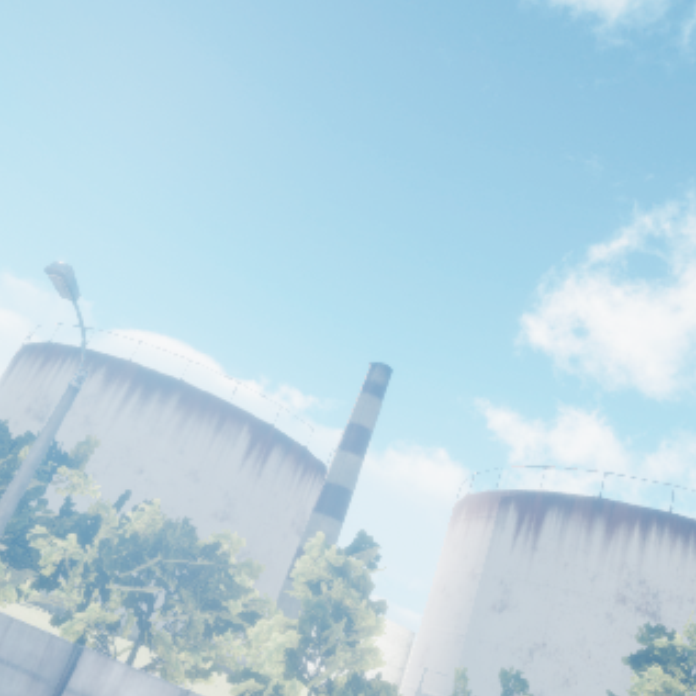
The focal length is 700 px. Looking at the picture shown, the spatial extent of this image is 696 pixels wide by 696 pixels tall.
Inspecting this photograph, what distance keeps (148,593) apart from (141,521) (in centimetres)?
217

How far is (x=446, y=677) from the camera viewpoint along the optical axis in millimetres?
81486

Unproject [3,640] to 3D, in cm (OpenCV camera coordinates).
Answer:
(-848, 716, 1797)

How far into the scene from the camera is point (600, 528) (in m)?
77.4

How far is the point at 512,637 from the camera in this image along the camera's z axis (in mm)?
77066

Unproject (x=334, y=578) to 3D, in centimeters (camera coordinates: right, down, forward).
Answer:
(-32, 633, 1983)

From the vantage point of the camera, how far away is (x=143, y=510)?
2384 cm

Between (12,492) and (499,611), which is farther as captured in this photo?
(499,611)

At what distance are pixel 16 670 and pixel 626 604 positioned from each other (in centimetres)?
6871

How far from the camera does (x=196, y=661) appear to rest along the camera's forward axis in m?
22.0

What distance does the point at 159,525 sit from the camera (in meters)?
23.2

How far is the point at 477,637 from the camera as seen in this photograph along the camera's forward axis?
8066cm

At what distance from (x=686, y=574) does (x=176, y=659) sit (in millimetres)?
65756

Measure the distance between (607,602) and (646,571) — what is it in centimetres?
521

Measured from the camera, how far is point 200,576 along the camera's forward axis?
21137 mm

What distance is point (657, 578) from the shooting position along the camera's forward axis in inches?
2864

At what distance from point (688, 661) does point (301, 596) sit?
515 inches

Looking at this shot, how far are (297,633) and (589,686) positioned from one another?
204 feet

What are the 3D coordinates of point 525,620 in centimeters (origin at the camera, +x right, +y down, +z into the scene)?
(1941, 2925, 7719)
